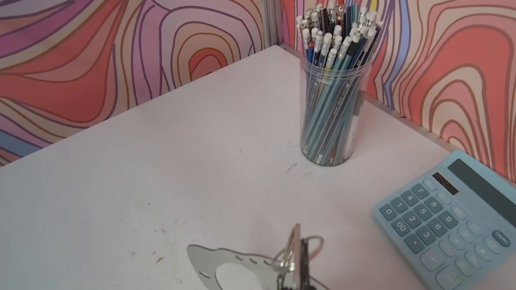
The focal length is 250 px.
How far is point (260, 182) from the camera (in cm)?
36.1
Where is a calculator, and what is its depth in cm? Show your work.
Position in the image: (456, 220)
Edge pixels: (406, 260), (507, 182)
Size in pixels = sqrt((507 - 406)**2 + (260 - 182)**2) = 128 px
Real size ~ 15.6 cm
Distance = focal length * real size / size in pixels = 250 * 15.6 / 128 = 30.5 cm
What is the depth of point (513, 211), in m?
0.283
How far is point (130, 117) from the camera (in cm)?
45.7
